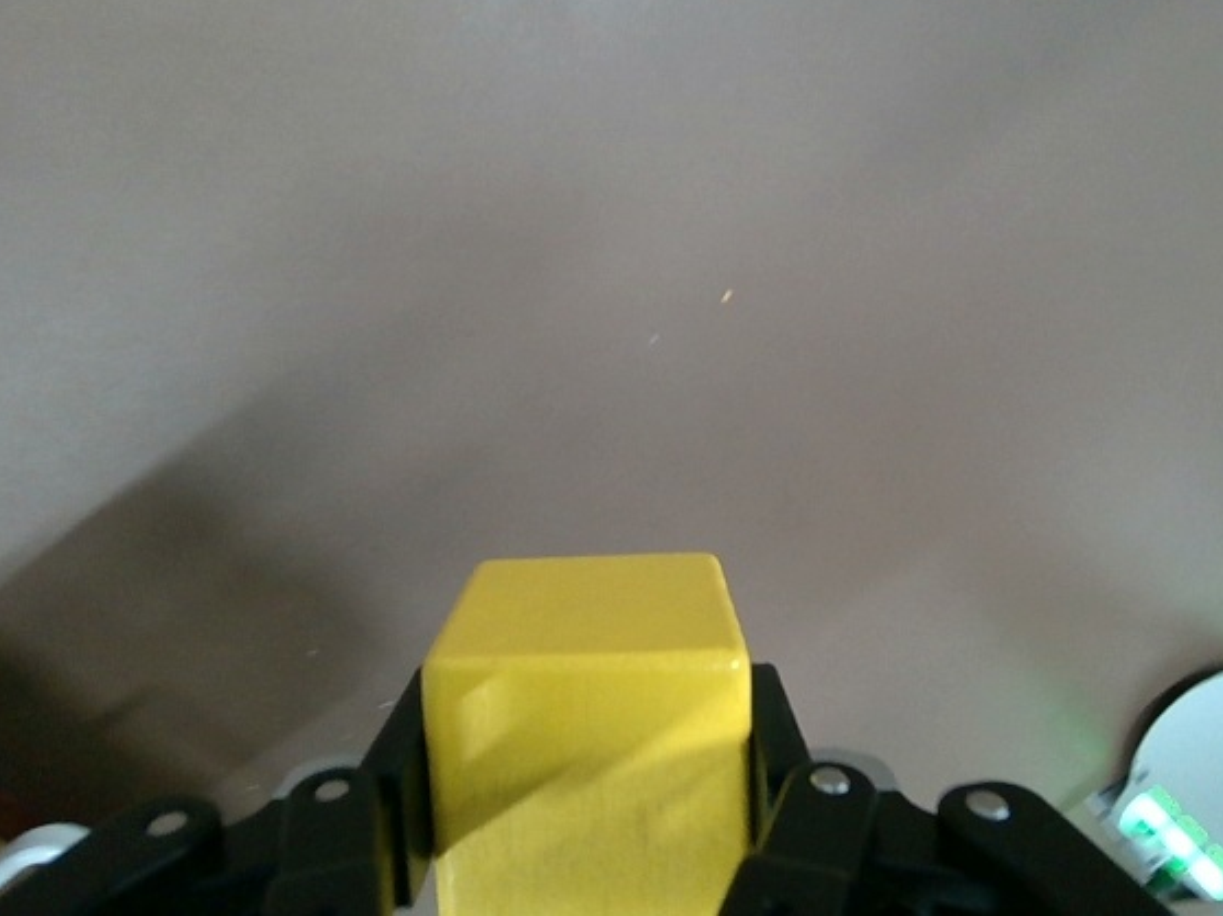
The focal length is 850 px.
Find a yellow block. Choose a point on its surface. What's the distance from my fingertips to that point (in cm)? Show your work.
Where the fingertips would meet: at (598, 702), depth ≈ 16.4 cm
Yellow block: at (588, 680), depth ≈ 12.6 cm
Forward = object depth - fingertip depth = 12.6 - 16.4 = -3.8 cm
Right of the fingertips ≈ 0.1 cm
Down from the fingertips ≈ -1.7 cm
Straight-line distance = √(forward² + right² + down²) = √((-3.8)² + 0.1² + (-1.7)²) = 4.2 cm
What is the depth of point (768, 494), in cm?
50.4
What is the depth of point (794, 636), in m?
0.543
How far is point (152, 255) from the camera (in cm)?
40.1
